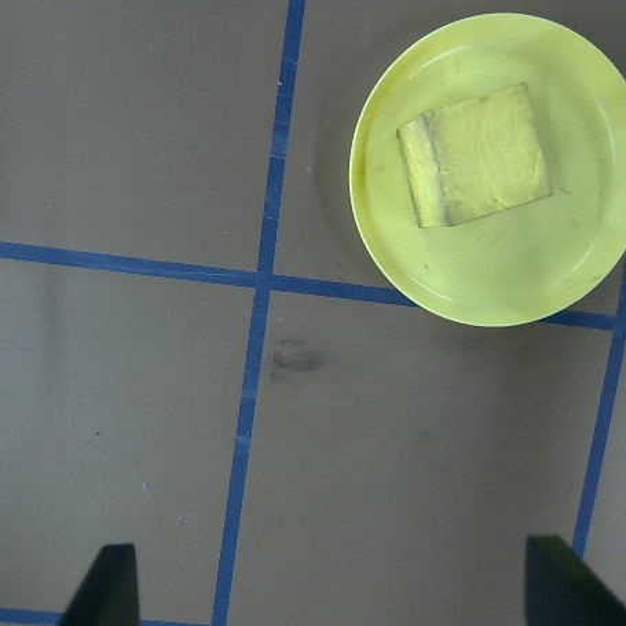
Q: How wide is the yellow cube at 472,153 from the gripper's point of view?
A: 7.2 centimeters.
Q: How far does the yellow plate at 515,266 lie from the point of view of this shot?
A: 40.4 centimeters.
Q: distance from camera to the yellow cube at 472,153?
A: 33.5 centimeters.
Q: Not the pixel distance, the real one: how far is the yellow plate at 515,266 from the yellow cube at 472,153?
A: 9.9 centimeters.
